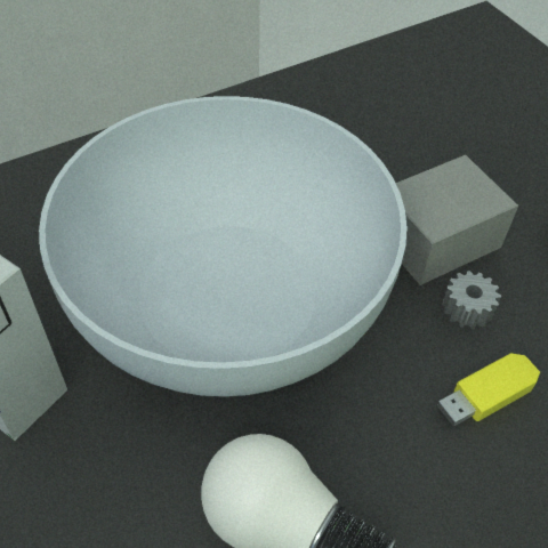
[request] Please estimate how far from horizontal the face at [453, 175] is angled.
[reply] ~0 degrees
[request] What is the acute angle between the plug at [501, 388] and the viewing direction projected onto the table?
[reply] ~58 degrees
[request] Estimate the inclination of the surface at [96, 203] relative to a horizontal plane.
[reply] ~67 degrees
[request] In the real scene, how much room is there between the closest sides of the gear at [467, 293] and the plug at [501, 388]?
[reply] ~0.022 m
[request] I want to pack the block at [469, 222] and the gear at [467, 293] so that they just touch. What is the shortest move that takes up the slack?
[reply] ~0.010 m
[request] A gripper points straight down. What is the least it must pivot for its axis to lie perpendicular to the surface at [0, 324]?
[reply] ~90 degrees
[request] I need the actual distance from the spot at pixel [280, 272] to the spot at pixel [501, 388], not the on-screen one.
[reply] ~0.121 m
